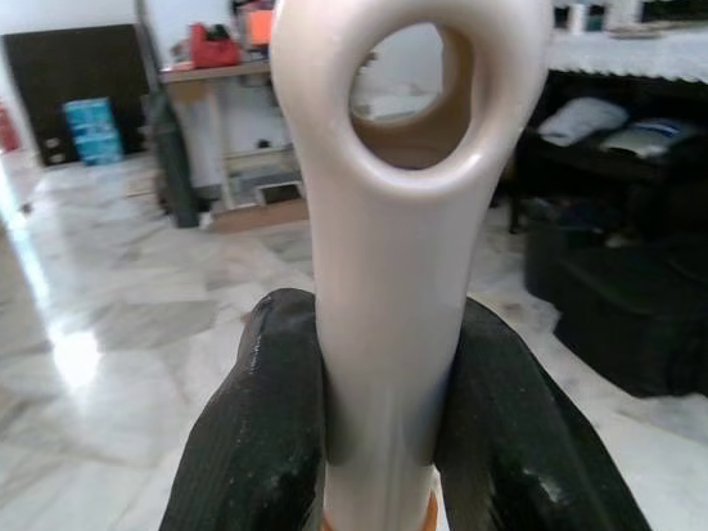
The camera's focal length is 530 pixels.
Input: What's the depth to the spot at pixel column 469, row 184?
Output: 61 mm
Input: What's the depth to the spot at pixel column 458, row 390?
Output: 75 mm
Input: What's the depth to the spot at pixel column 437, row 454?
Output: 85 mm
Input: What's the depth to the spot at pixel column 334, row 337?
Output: 70 mm
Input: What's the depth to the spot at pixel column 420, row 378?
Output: 72 mm
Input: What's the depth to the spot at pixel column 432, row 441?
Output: 83 mm
